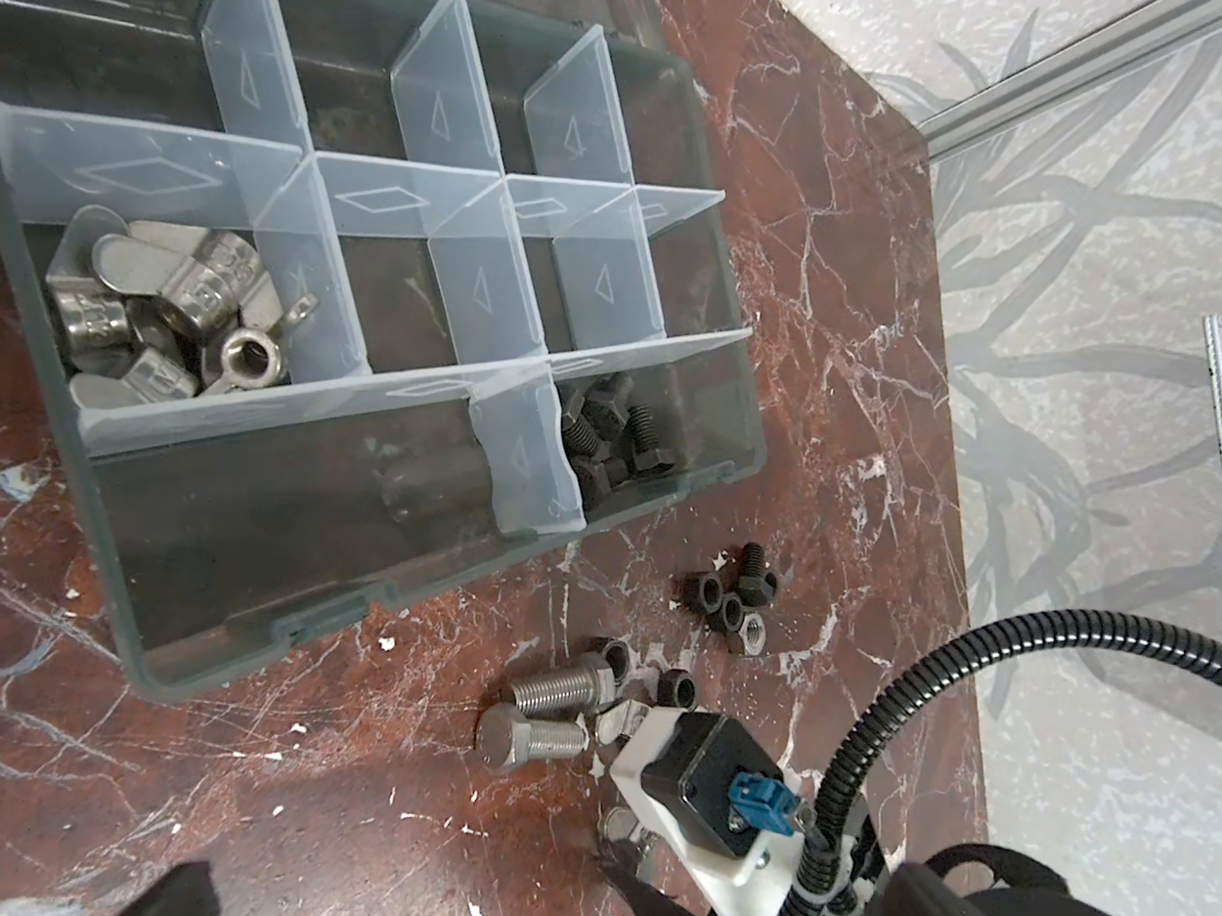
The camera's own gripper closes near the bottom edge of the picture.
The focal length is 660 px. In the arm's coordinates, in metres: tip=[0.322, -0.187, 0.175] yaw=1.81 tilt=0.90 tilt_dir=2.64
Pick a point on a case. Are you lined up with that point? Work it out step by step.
Case: at (231, 554)
Where the gripper would land, going straight down: (227, 758)
Error right in the image: about -0.004 m
Error up in the image: about 0.063 m
Image right, in the arm's axes = (cos(yaw), sin(yaw)) = (cos(1.81), sin(1.81)) = (-0.237, 0.972)
Image up, in the arm's axes = (-sin(yaw), cos(yaw)) = (-0.972, -0.237)
Move = error right * image right + error up * image up = -0.004 * (-0.237, 0.972) + 0.063 * (-0.972, -0.237) = (-0.060, -0.019) m
Goal = tip + move = (0.322, -0.187) + (-0.060, -0.019) = (0.262, -0.206) m
Length of the move = sqrt((-0.060)^2 + (-0.019)^2) = 0.063 m
Lined up (within 0.02 m)? 0.063 >= 0.02, so no
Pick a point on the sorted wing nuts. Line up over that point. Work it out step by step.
Sorted wing nuts: at (160, 300)
Where the gripper would land, going straight down: (227, 758)
Error right in the image: about -0.033 m
Error up in the image: about 0.130 m
Image right, in the arm's axes = (cos(yaw), sin(yaw)) = (cos(1.81), sin(1.81)) = (-0.237, 0.972)
Image up, in the arm's axes = (-sin(yaw), cos(yaw)) = (-0.972, -0.237)
Move = error right * image right + error up * image up = -0.033 * (-0.237, 0.972) + 0.130 * (-0.972, -0.237) = (-0.119, -0.063) m
Goal = tip + move = (0.322, -0.187) + (-0.119, -0.063) = (0.203, -0.250) m
Length of the move = sqrt((-0.119)^2 + (-0.063)^2) = 0.135 m
Lined up to begin with (within 0.02 m)? 0.135 >= 0.02, so no
